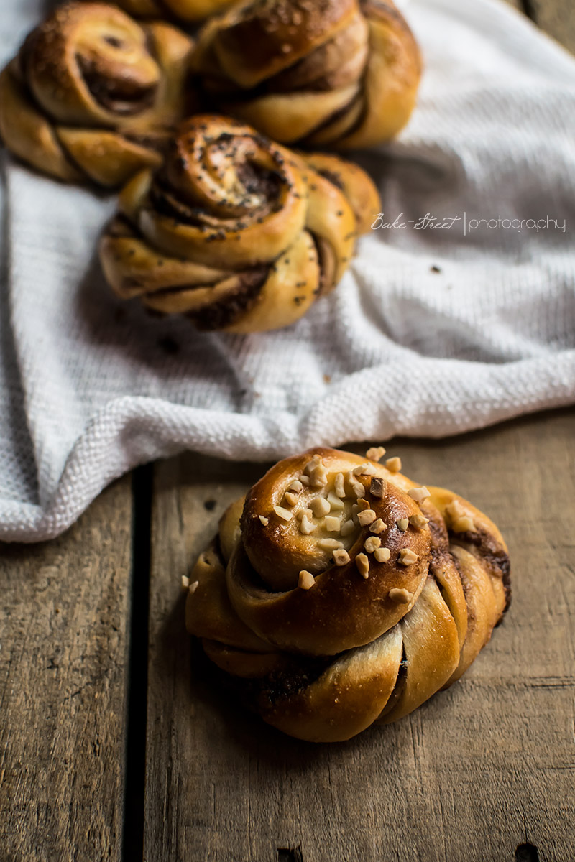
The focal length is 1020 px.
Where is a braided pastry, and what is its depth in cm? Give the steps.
Position in the image: (346, 594)
Endpoints: (189, 630), (507, 555)
Size in the image = sqrt((507 - 189)^2 + (630 - 555)^2) = 327 px
Real size: about 9.5 cm
Distance = focal length * real size / size in the image = 1020 * 9.5 / 327 = 29.6 cm
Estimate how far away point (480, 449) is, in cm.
36.6
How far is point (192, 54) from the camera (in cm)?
37.5
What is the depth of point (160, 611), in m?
0.34
